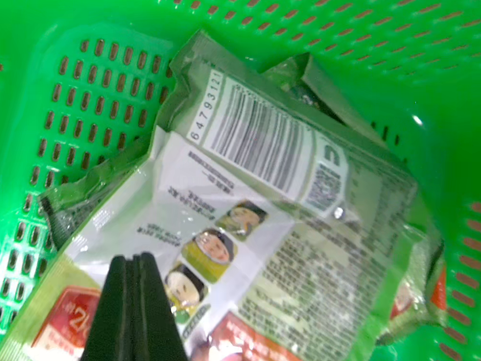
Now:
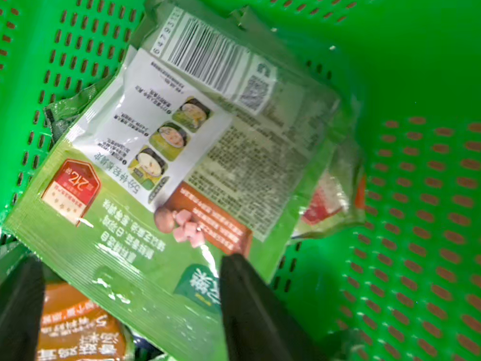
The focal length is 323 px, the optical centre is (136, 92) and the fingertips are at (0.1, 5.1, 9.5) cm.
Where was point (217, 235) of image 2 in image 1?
out of view
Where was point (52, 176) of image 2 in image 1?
[45, 316]
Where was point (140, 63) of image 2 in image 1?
[174, 153]
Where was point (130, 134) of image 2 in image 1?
[156, 247]
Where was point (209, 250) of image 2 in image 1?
out of view
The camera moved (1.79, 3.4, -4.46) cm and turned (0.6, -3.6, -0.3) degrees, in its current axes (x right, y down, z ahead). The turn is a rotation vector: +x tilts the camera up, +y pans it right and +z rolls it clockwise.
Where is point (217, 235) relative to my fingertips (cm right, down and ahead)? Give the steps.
In image 1: out of view, so can't triangulate
Estimated depth ≈ 15.7 cm
Right of the camera ≈ 4.0 cm
Down from the camera ≈ 6.5 cm
From the fingertips = (right, down, depth) - fingertips = (4.0, 6.5, 15.7) - (0.1, 5.1, 9.5) = (3.9, 1.4, 6.2) cm
Is that point where the fingertips would close? no
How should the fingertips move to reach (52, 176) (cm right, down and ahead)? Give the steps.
In image 1: (45, 316)
Lens distortion: small
Corrected for the turn = (45, 316) rotated by (-0.6, 3.6, 0.3) degrees = (65, 317)
Disparity in y = 317 - 176 = 141 px
Pixels from centre = 317 - 92 = 225 px
Depth = (focal length × move down - pixels from centre × move ahead) / disparity = (323 × 3.4 - 225 × (-4.46)) / 141 = (1098.2 - (-1003.5)) / 141 = 2101.7 / 141 = 14.9 cm
Right of the camera ≈ -3.9 cm
Down from the camera ≈ 3.6 cm
From the fingertips = (right, down, depth) - fingertips = (-3.9, 3.6, 14.9) - (0.1, 5.1, 9.5) = (-4.0, -1.5, 5.4) cm
Is that point where the fingertips would close? no
